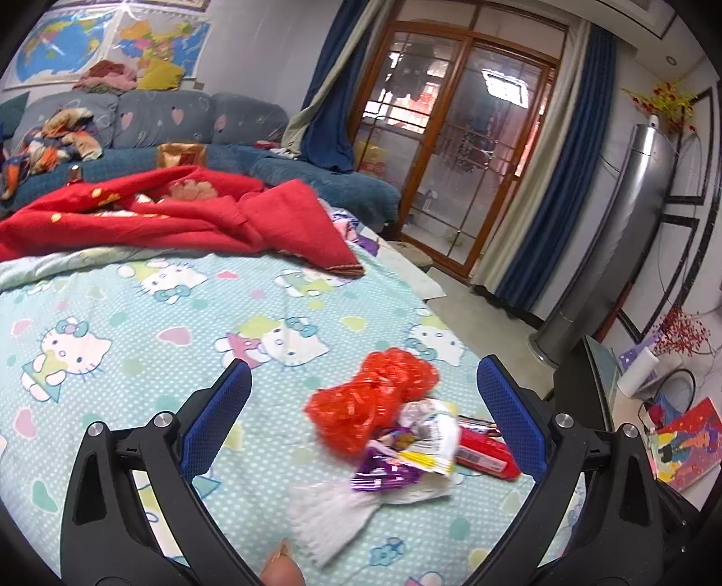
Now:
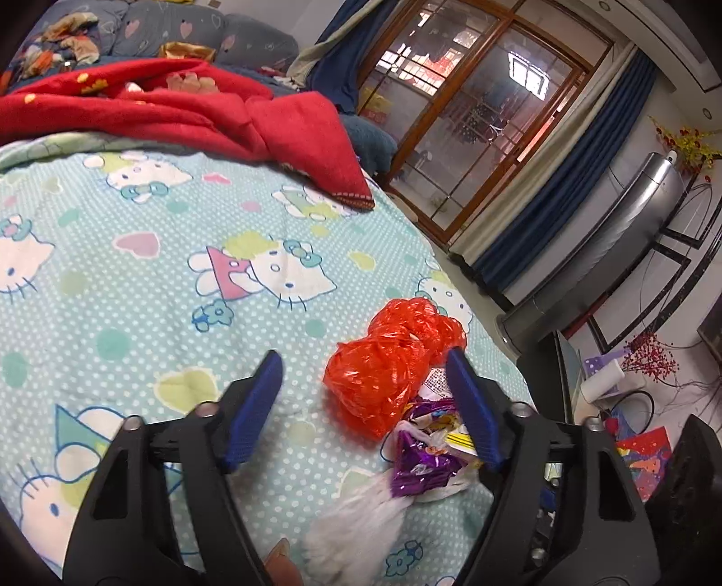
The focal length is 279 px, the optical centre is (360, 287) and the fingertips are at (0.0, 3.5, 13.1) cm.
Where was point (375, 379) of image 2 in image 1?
[342, 413]
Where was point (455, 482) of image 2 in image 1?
[424, 489]
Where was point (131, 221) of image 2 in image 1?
[166, 319]
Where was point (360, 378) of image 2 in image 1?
[331, 413]
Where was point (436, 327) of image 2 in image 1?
[405, 368]
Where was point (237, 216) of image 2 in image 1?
[247, 305]
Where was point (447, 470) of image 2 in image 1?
[404, 477]
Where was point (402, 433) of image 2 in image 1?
[369, 449]
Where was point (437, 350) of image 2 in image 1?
[407, 387]
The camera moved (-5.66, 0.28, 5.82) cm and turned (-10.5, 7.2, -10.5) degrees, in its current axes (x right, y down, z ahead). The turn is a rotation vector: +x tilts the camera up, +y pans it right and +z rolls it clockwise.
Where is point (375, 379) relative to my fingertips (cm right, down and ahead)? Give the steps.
Same point in image 1: (342, 413)
Lens distortion: small
Corrected for the turn = (342, 413) rotated by (10.5, -7.2, 10.5) degrees = (291, 349)
Disparity in x = 291 − 375 = -84 px
Pixels from centre = 291 − 360 = -69 px
Depth = (focal length × move right − pixels from centre × move ahead) / disparity = (279 × (-5.66) − (-69) × 5.82) / (-84) = (-1579.14 − (-401.58)) / (-84) = -1177.56 / (-84) = 14.0 cm
Right of the camera ≈ 0.8 cm
Down from the camera ≈ 4.8 cm
From the fingertips = (right, down, depth) − fingertips = (0.8, 4.8, 14.0) − (0.0, 3.5, 13.1) = (0.8, 1.3, 0.9) cm
Is that point where the fingertips would close? maybe
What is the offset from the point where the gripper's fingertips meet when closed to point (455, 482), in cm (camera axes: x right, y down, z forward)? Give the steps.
Same point in image 1: (424, 489)
Lens distortion: too large to triangulate
Depth by eye ≈ 13.4 cm
Right of the camera ≈ 5.9 cm
Down from the camera ≈ 12.1 cm
From the fingertips = (right, down, depth) − fingertips = (5.9, 12.1, 13.4) − (0.0, 3.5, 13.1) = (5.9, 8.6, 0.3) cm
Is that point where the fingertips would close? no
